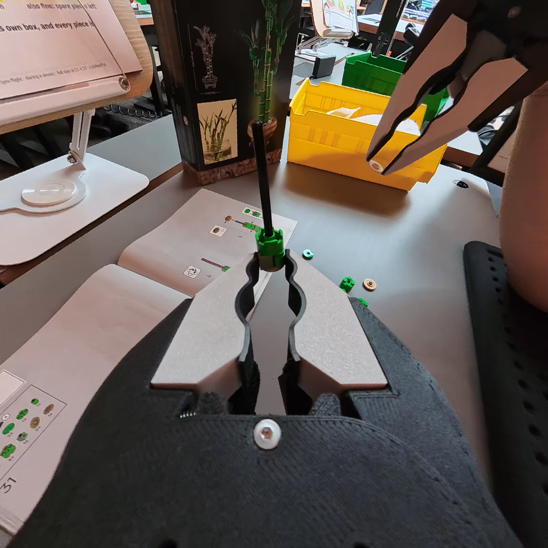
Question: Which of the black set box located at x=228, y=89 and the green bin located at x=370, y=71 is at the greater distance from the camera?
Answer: The green bin

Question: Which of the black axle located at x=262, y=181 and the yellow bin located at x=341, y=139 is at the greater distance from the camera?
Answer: The yellow bin

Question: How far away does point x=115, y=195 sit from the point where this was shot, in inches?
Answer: Around 14 in

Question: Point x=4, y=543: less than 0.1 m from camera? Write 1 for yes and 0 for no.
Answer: 0

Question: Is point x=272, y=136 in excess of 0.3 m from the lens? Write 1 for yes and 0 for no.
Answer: 1

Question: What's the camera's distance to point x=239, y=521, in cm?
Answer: Around 4 cm

